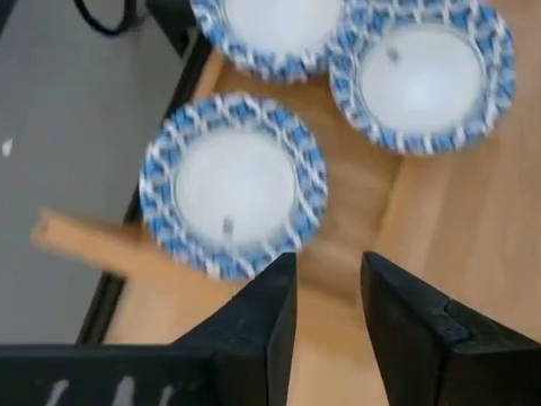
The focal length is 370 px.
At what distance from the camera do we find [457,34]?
14.04 inches

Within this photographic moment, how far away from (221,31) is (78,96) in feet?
3.840

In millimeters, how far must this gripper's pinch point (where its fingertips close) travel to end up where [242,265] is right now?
255

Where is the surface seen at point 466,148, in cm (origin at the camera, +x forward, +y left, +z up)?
(38.8, -21.7, 6.1)

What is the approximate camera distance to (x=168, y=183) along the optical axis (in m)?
0.379

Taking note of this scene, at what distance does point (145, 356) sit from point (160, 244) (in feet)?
1.157

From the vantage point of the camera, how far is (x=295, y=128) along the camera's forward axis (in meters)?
0.364

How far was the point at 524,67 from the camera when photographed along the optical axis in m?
0.392

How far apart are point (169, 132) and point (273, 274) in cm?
31.9

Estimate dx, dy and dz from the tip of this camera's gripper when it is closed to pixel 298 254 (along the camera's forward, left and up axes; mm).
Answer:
(278, -10, -34)

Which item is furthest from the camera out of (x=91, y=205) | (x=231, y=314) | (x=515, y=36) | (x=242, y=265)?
(x=91, y=205)

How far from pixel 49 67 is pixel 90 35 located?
7.43 inches

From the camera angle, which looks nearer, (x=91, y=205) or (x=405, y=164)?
(x=405, y=164)

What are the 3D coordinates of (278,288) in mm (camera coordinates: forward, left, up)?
(79, -2, -18)

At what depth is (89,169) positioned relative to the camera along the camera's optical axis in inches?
50.86

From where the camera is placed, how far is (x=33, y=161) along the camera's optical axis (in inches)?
52.76

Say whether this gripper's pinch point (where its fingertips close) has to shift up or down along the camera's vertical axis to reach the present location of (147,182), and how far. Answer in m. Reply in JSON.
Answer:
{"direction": "up", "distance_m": 0.041}

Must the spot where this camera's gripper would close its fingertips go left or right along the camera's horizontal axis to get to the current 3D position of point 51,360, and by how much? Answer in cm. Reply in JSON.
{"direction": "left", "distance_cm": 4.1}

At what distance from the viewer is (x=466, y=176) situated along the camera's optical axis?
38.4cm

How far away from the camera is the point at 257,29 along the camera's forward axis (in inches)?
15.55

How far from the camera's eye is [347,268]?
0.379 m

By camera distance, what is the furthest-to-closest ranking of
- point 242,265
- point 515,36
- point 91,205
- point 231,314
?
point 91,205
point 515,36
point 242,265
point 231,314

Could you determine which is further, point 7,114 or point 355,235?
point 7,114

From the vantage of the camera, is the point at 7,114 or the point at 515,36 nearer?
the point at 515,36

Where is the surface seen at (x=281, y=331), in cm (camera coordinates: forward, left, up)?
(6.7, -0.2, -2.4)

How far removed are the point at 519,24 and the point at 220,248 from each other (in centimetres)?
42.5

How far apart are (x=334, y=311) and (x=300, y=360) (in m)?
0.062
